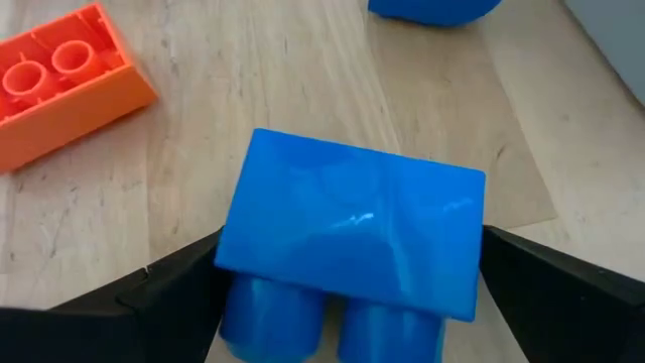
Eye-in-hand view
* **the big blue block near [353, 237] depth (from camera):** 82 millimetres
* **less depth (the spot at [602, 58] vs the spot at [175, 342]):** the spot at [175, 342]
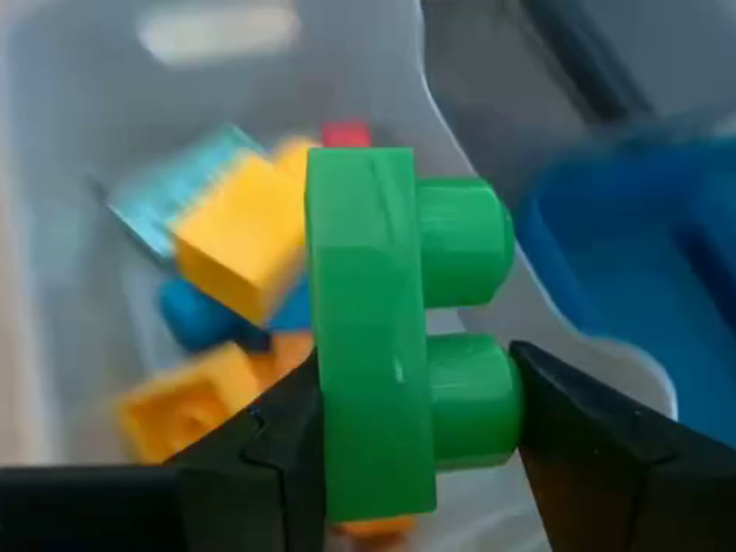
* **the green block near [394, 345] depth (from camera):** 80 millimetres
* **less depth (the spot at [617, 118] vs the spot at [333, 258]):** the spot at [333, 258]
